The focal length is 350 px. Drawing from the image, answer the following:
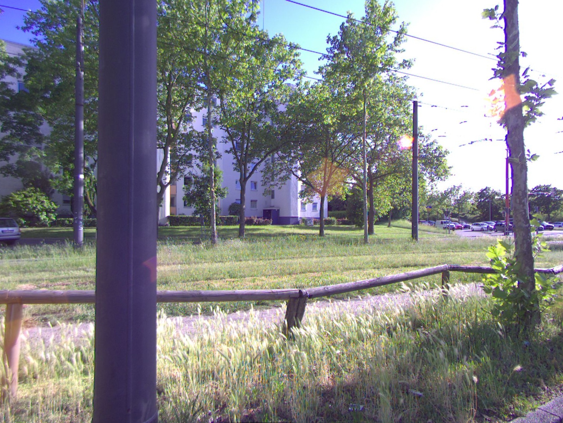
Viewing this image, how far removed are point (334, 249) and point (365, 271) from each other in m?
5.46

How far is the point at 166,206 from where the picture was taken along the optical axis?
40464mm

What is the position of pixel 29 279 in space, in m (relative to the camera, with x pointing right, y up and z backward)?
(-5.32, -1.37, -7.04)

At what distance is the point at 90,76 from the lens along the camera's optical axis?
176cm

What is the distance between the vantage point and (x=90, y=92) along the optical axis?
176 cm

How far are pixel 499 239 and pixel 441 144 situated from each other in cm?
3192

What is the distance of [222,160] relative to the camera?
4974 cm

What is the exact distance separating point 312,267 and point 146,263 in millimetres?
4654

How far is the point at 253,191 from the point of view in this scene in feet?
174

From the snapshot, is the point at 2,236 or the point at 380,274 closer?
the point at 380,274

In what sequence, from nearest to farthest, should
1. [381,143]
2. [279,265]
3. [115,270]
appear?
[115,270], [279,265], [381,143]

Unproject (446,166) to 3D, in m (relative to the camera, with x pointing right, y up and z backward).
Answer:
(15.79, 4.15, -34.29)

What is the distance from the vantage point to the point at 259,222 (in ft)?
156

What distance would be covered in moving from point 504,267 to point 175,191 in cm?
4425

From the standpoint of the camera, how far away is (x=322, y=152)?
35421mm

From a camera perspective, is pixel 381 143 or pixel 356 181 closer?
pixel 381 143

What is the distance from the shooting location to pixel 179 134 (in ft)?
75.5

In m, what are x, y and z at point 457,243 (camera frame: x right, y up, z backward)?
(9.01, -1.60, -18.28)

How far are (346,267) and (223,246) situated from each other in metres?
4.77

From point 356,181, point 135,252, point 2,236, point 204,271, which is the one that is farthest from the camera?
point 356,181

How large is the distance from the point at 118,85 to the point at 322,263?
8.64 m

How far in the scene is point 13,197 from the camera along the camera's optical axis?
30724mm
